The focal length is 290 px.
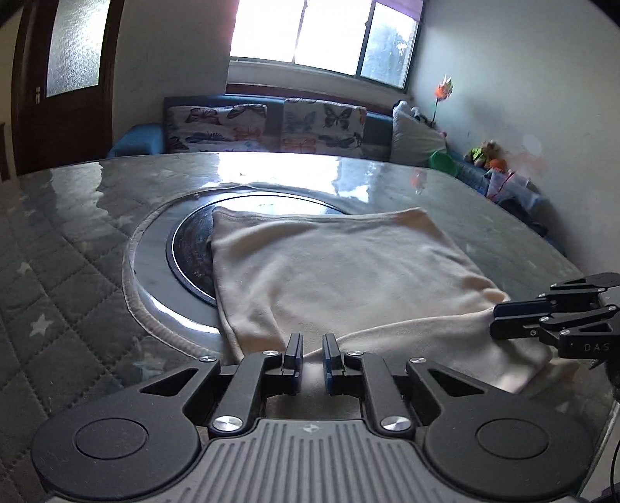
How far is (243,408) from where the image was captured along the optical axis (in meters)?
0.068

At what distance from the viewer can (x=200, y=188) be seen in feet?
1.240

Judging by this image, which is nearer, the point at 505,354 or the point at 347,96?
the point at 505,354

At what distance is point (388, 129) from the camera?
2099 millimetres

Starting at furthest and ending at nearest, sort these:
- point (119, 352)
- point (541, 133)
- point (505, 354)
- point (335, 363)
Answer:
point (541, 133), point (505, 354), point (119, 352), point (335, 363)

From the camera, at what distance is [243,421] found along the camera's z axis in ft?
0.204

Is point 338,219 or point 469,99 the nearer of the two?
point 338,219

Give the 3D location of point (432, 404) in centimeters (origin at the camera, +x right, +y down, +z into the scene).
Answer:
(3.3, 3.7, 6.9)

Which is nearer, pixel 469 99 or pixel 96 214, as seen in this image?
pixel 96 214

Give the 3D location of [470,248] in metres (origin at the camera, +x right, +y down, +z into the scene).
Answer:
(0.229, -0.033, 0.373)

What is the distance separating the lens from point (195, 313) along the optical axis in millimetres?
203

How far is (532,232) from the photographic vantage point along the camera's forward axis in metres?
0.546

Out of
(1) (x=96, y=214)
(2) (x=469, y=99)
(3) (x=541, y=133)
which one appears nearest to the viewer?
(1) (x=96, y=214)

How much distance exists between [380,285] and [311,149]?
1785 mm

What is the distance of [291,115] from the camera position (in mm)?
1711

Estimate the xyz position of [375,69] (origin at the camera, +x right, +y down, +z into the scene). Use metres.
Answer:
(0.703, -2.262, 2.586)

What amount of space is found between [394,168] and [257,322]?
2.001ft

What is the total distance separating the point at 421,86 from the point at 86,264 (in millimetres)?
3499

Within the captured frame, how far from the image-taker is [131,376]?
14.5 cm

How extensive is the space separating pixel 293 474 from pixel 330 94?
9.870 feet

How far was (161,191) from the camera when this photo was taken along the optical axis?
357 mm

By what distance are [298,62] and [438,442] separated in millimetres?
3067

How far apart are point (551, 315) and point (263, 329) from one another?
0.740ft
